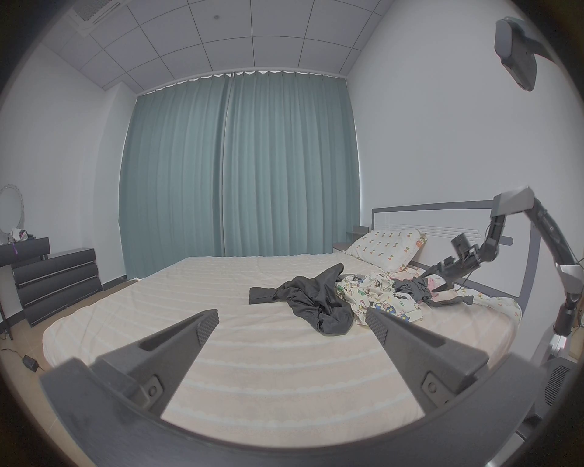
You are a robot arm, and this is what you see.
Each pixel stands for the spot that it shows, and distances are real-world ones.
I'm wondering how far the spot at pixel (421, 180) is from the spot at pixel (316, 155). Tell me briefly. Around 1.21 meters, point to point.
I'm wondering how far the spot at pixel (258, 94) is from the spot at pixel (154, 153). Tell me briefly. Around 1.56 meters, point to point.
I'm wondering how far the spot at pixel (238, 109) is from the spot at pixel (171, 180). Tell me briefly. Around 1.22 meters, point to point.
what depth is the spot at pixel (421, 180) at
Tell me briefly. 0.92 meters.
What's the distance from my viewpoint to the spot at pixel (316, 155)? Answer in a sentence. It's roughly 1.78 meters from the lens.
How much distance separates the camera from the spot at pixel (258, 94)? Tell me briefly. 1.62 meters from the camera.
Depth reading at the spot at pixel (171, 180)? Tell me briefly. Roughly 1.60 meters from the viewpoint.
